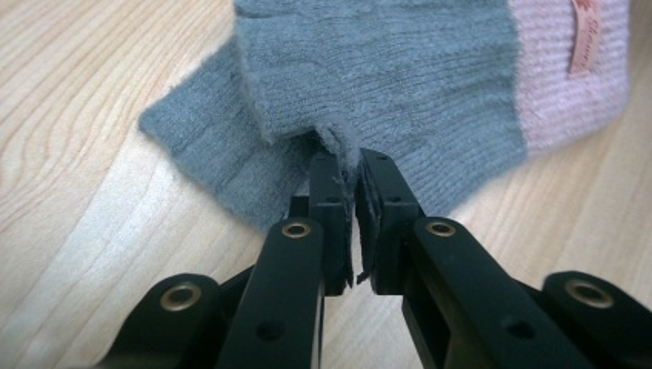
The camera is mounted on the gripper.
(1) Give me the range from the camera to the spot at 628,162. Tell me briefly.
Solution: The depth of the spot at 628,162 is 15.4 centimetres.
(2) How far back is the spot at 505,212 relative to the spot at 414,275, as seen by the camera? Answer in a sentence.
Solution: Depth-wise, the spot at 505,212 exceeds the spot at 414,275 by 6.3 centimetres.
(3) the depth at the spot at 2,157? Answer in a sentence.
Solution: The z-distance from the camera to the spot at 2,157 is 12.3 centimetres.
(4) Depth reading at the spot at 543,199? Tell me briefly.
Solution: The camera depth at the spot at 543,199 is 14.4 centimetres.
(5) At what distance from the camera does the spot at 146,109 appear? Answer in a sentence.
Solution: From the lens, the spot at 146,109 is about 13.3 centimetres away.
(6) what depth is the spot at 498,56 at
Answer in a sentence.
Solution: From the lens, the spot at 498,56 is about 13.9 centimetres away.
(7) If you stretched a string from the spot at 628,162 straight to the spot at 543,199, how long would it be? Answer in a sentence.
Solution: As the crow flies, the spot at 628,162 to the spot at 543,199 is 5.0 centimetres.
